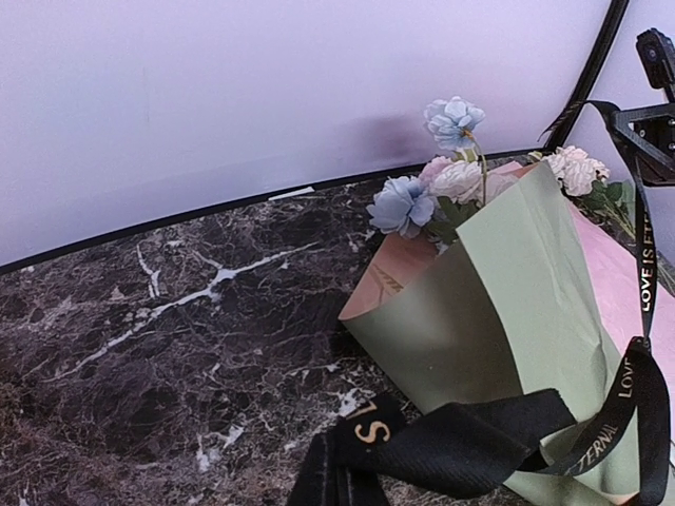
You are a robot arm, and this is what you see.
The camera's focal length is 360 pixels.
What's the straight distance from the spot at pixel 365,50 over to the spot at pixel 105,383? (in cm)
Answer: Approx. 41.5 cm
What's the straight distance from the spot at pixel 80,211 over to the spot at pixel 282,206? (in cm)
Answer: Approx. 22.7 cm
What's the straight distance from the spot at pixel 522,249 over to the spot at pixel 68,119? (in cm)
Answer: Approx. 37.3 cm
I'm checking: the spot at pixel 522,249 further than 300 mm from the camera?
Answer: No
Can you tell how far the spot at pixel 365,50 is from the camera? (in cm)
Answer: Approx. 36.2 cm
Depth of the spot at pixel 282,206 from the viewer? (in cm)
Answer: Approx. 40.3 cm
